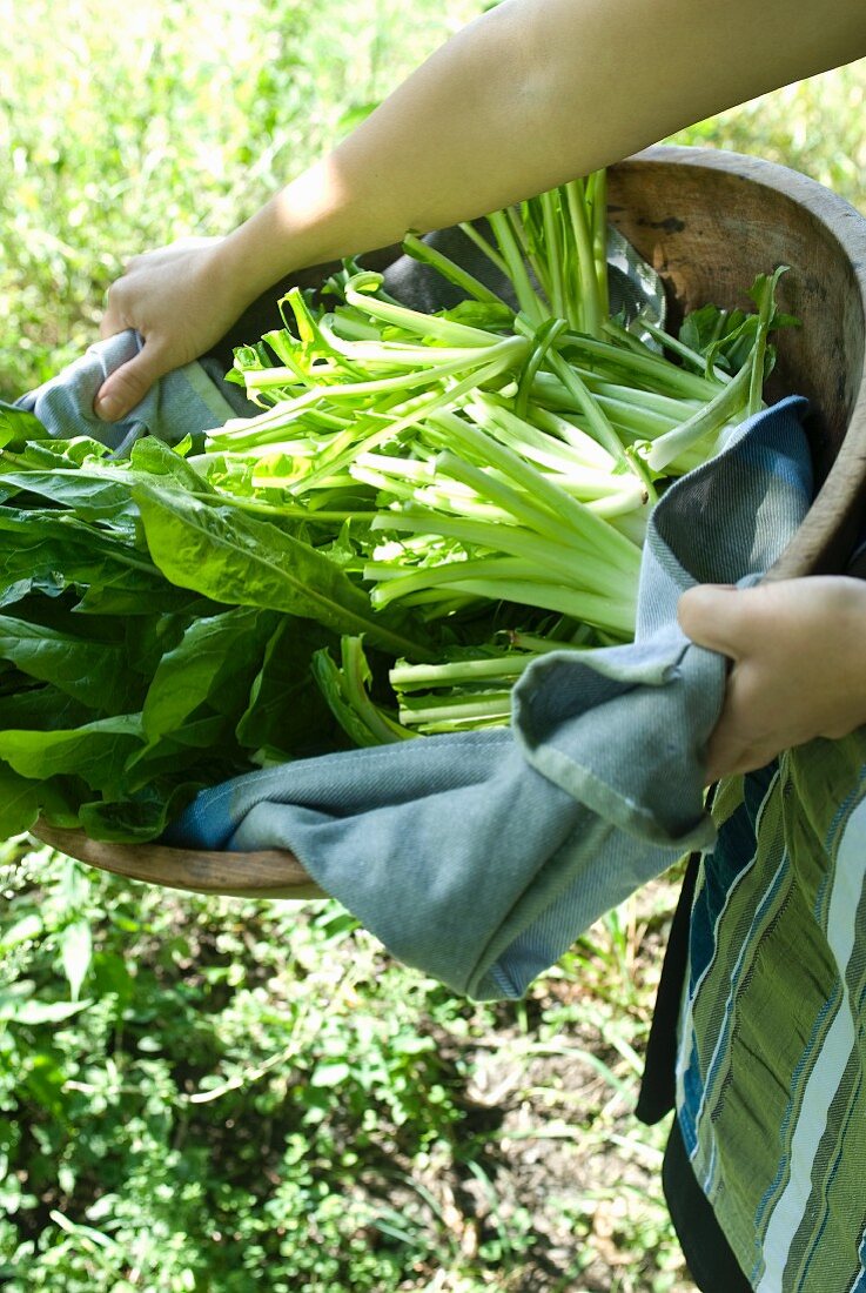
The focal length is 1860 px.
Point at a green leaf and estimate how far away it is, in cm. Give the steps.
Pixel: (255, 567)
Opposite edges: (136, 500), (425, 651)
Size in the image = sqrt((425 - 136)^2 + (651 - 500)^2) = 326 px
Actual size: about 21.3 cm
Depth = focal length * actual size / size in the image = 1860 * 21.3 / 326 = 121.5 cm
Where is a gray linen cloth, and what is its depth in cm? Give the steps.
Pixel: (537, 779)
Opposite edges: (168, 831), (718, 709)
Size in the image = sqrt((718 - 168)^2 + (831 - 709)^2) = 563 px
Actual size: about 31.9 cm
Depth = focal length * actual size / size in the image = 1860 * 31.9 / 563 = 105.4 cm
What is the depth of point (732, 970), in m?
1.263
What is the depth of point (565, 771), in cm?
100.7
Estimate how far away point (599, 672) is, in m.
1.026
